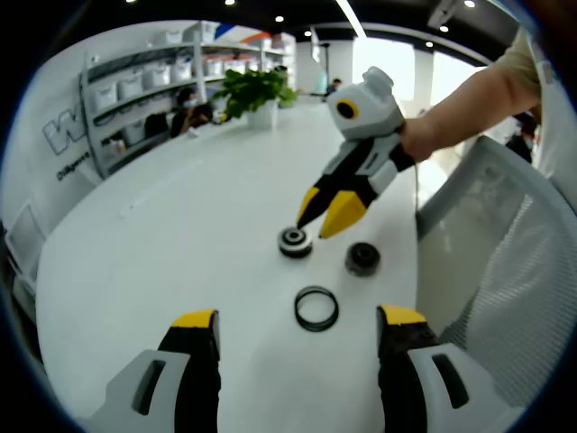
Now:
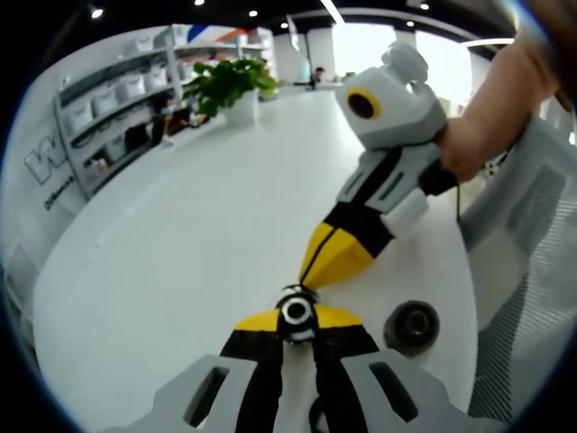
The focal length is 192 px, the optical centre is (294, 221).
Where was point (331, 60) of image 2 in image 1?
[349, 73]
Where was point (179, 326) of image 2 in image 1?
[213, 252]
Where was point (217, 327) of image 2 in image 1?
[242, 251]
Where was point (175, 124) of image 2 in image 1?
[195, 118]
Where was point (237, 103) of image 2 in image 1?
[260, 108]
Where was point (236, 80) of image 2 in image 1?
[262, 90]
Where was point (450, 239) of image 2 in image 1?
[405, 221]
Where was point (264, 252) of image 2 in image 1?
[277, 213]
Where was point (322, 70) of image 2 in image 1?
[339, 82]
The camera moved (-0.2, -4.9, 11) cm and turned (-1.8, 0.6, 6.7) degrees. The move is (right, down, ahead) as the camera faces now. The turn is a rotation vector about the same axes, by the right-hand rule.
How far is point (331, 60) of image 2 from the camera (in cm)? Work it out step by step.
Match in image 1: (349, 73)
Lens distortion: too large to triangulate
Estimated depth ≈ 350.6 cm
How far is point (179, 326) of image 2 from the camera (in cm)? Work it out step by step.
Match in image 1: (213, 252)
Lens distortion: too large to triangulate
Estimated depth ≈ 13.4 cm
